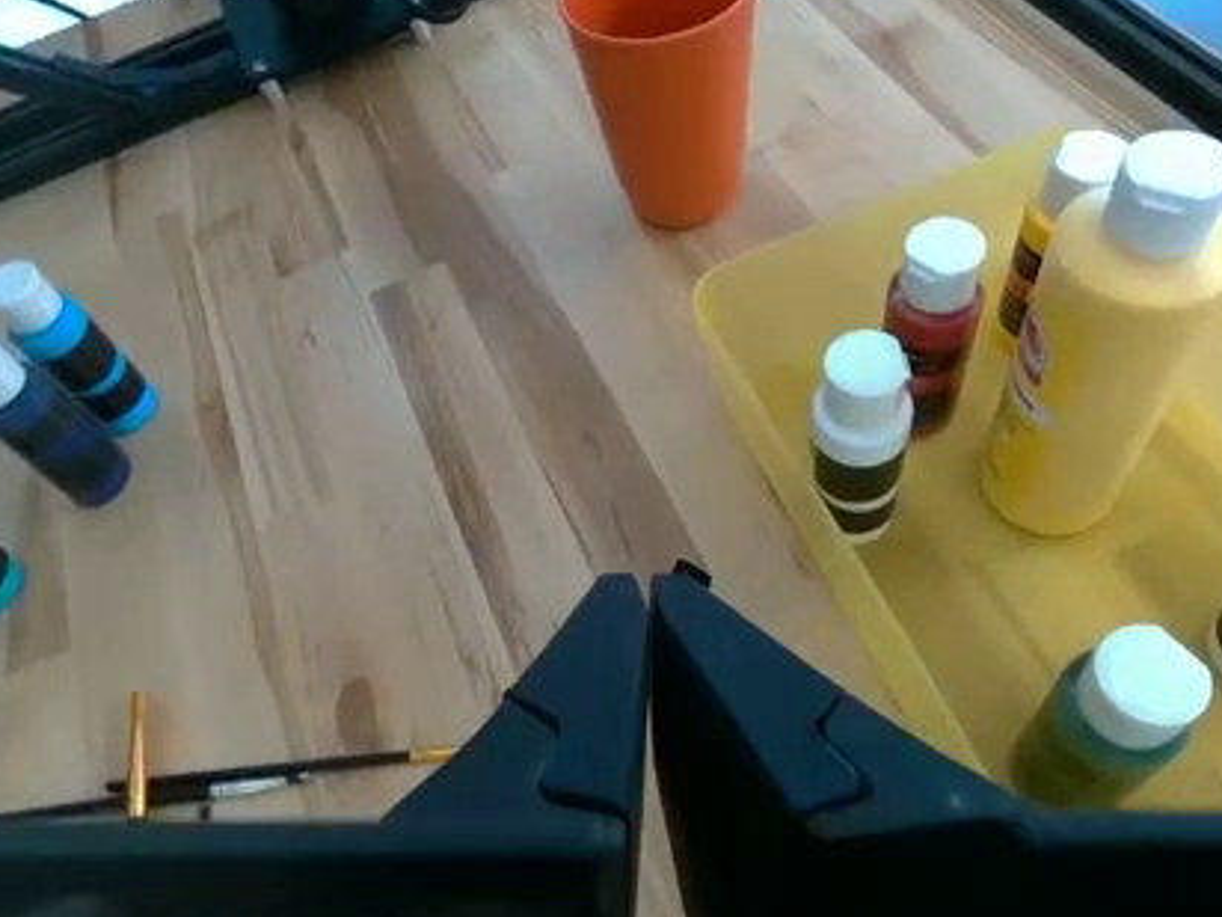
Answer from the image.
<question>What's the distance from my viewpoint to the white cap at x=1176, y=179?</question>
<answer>Approximately 0.245 m.</answer>
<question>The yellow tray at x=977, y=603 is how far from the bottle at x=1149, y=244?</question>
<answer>Approximately 0.155 m.</answer>
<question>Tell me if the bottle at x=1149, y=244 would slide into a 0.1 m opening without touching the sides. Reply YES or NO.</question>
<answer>YES.</answer>
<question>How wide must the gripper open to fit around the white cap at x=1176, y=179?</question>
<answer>Approximately 0.026 m.</answer>
